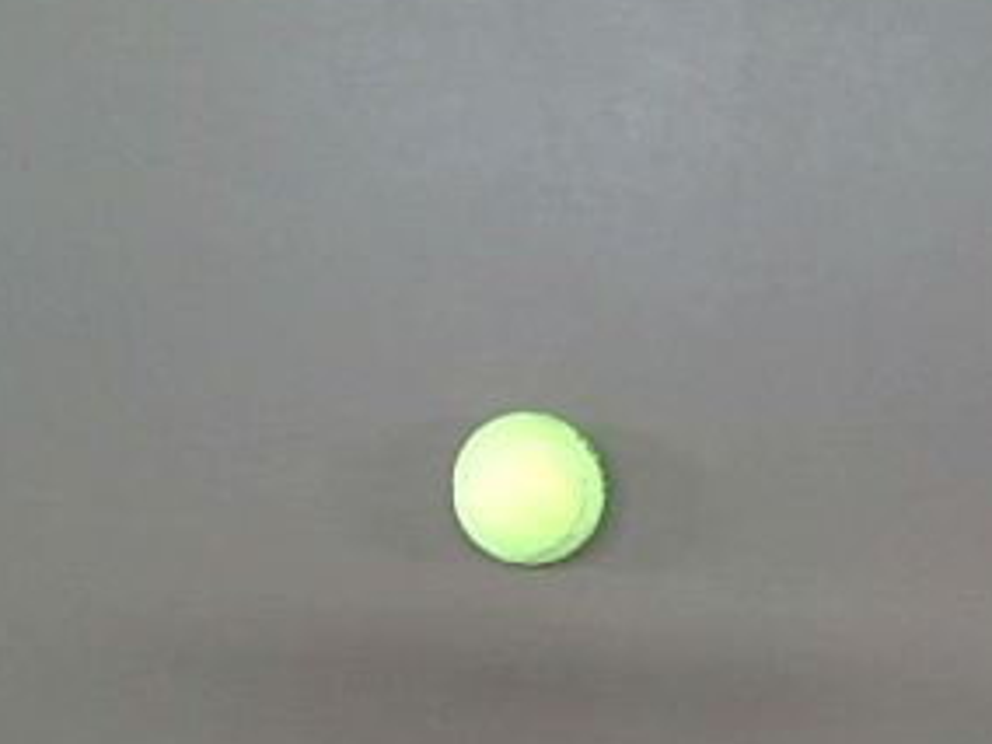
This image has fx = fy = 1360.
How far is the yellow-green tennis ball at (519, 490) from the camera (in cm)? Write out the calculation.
True size ≈ 6.7 cm
Edge pixels: (452, 490), (609, 490)
Size in the image = 609 - 452 = 157 px
Depth = focal length × true size / size in the image = 1360 × 6.7 / 157 = 58.0 cm
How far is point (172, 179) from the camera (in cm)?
59.3
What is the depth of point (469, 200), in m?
0.595
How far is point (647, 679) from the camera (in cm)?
63.0
